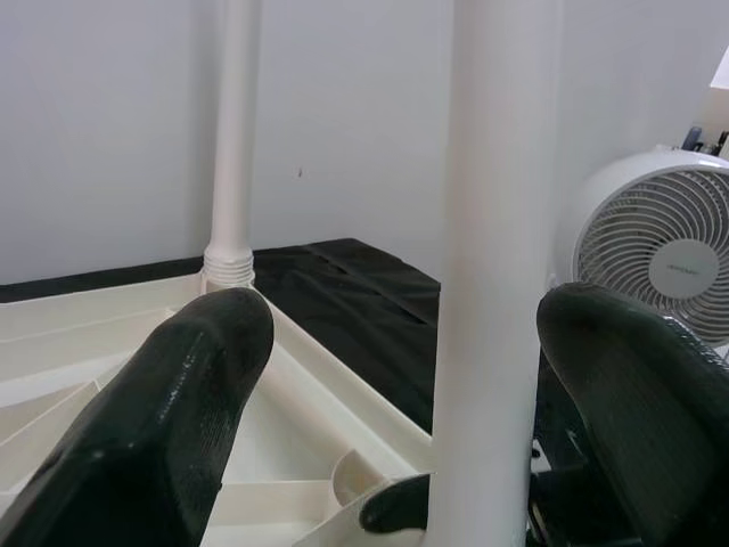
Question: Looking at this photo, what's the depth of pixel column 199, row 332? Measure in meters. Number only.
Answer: 0.071

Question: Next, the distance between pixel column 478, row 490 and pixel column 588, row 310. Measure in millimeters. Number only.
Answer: 94

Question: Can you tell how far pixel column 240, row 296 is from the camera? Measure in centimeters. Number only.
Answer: 9.2

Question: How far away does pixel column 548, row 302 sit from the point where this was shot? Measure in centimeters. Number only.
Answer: 9.7

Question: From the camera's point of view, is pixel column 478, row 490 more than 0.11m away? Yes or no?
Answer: yes

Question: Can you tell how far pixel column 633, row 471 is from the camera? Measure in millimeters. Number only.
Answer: 71

